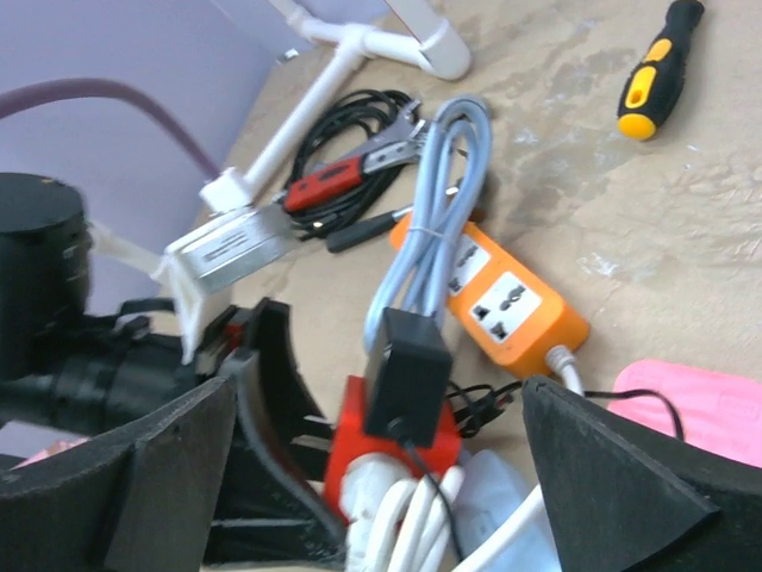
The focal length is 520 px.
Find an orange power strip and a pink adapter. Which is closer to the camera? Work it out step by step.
Orange power strip: pixel (518, 318), depth ≈ 28.0 cm
Pink adapter: pixel (728, 410), depth ≈ 21.1 cm
Depths: 21.1 < 28.0
Answer: pink adapter
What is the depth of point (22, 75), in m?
0.62
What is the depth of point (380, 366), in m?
0.22
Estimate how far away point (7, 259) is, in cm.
19.8
